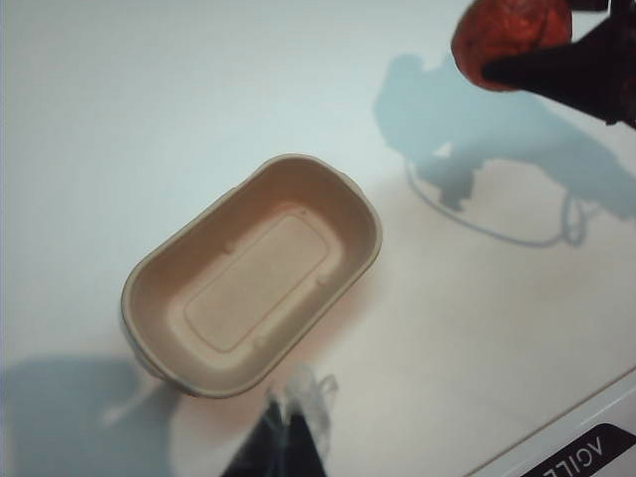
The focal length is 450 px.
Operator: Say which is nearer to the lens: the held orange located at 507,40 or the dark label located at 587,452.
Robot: the held orange
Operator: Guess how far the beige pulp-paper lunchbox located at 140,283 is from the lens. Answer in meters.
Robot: about 0.308m
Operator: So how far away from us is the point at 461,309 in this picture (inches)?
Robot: about 15.1in
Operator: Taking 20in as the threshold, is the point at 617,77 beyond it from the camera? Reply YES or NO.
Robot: NO
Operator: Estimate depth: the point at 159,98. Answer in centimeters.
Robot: about 40.6cm
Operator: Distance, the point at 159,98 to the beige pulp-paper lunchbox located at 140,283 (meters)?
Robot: about 0.185m
